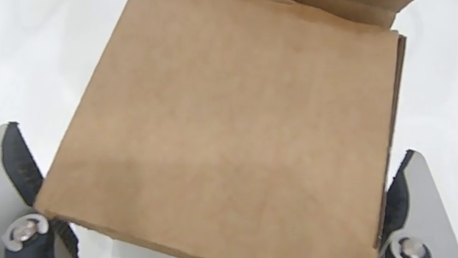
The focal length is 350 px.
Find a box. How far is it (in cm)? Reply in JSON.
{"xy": [230, 124], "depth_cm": 9.2}
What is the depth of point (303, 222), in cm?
8.6
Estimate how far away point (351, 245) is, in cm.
8.5
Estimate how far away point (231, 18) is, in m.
0.105
